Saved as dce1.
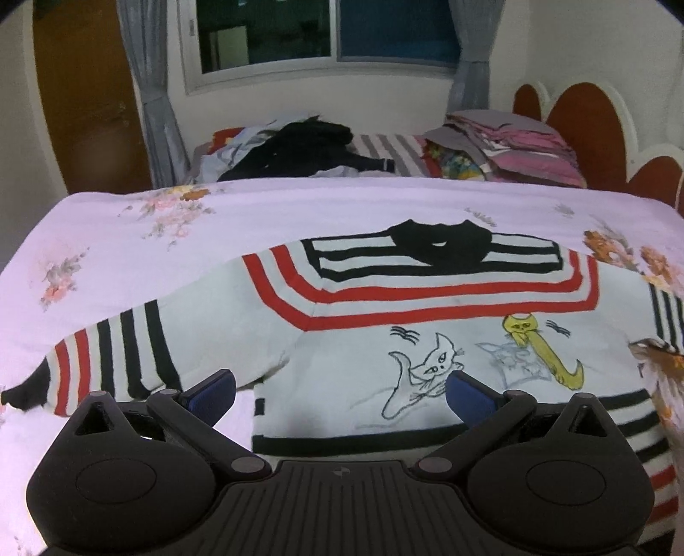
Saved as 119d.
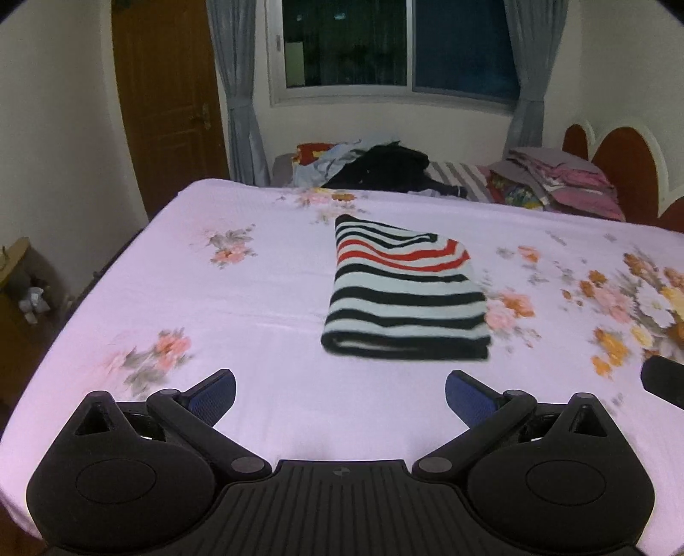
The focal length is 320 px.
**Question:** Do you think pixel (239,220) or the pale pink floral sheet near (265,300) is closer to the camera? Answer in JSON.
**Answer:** {"value": "pale pink floral sheet near (265,300)"}

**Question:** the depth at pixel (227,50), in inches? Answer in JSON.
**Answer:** {"value_in": 53.9}

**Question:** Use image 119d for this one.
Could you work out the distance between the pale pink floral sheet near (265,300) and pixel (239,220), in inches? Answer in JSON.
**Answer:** {"value_in": 10.2}

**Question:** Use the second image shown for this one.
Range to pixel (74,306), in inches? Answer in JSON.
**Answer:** {"value_in": 62.9}

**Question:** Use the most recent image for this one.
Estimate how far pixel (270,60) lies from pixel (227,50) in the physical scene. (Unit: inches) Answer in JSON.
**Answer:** {"value_in": 12.1}

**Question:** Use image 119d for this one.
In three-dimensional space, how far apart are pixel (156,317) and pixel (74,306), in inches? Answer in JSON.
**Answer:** {"value_in": 76.2}

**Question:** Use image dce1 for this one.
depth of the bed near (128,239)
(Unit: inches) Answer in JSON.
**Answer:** {"value_in": 17.6}

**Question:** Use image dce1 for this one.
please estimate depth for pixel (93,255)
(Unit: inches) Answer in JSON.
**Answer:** {"value_in": 16.3}

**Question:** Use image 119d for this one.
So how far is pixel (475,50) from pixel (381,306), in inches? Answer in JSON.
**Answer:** {"value_in": 82.0}

